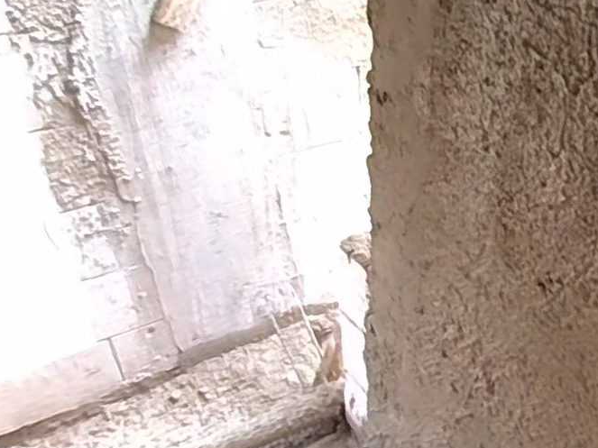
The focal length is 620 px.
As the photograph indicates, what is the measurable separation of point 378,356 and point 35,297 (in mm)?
925

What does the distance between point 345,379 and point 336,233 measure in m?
0.41

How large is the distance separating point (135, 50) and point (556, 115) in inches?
37.19

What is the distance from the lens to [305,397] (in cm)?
160.9

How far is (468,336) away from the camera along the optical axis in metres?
0.94

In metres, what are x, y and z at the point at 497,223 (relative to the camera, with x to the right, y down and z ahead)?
(0.265, -0.001, 0.792)

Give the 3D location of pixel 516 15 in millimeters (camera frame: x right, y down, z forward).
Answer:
(239, -229, 649)

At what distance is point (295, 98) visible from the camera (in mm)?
1529

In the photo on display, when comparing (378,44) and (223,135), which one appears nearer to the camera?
(378,44)

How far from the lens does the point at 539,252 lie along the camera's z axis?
0.74 metres

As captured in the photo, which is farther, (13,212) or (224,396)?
(224,396)

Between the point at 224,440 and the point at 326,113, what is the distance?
33.41 inches

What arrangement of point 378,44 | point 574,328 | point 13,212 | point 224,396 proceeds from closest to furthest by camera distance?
1. point 574,328
2. point 378,44
3. point 13,212
4. point 224,396

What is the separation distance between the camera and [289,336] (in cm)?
187.0

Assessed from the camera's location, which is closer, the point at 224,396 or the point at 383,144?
the point at 383,144

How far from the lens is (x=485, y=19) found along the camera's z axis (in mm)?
691

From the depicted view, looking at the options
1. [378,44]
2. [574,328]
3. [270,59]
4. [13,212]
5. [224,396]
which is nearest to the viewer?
[574,328]

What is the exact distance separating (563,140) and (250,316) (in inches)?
51.46

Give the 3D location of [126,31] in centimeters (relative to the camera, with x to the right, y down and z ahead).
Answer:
(-33.6, -38.7, 130.3)

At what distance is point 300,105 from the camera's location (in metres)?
1.55

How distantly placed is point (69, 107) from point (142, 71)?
16.1 cm

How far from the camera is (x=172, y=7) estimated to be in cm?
128.9

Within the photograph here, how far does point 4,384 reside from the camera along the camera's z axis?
1.63m
